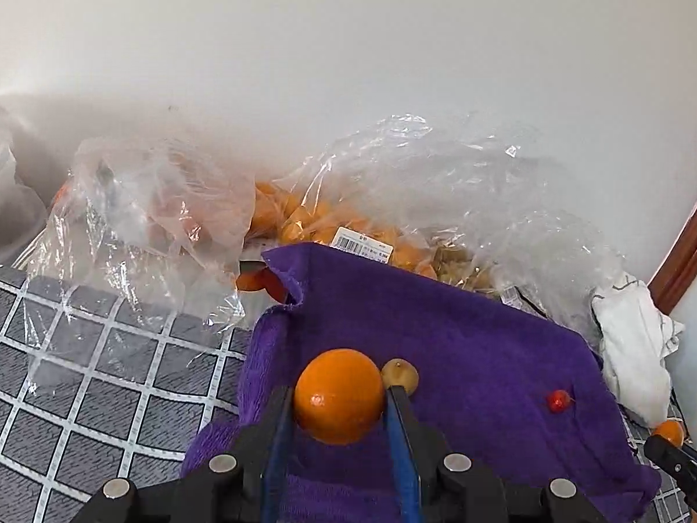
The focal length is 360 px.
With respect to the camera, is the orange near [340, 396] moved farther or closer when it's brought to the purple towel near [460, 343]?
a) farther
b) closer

a) farther

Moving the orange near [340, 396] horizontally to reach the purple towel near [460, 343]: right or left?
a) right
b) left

a) right

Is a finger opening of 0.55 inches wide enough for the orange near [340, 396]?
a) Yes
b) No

b) No

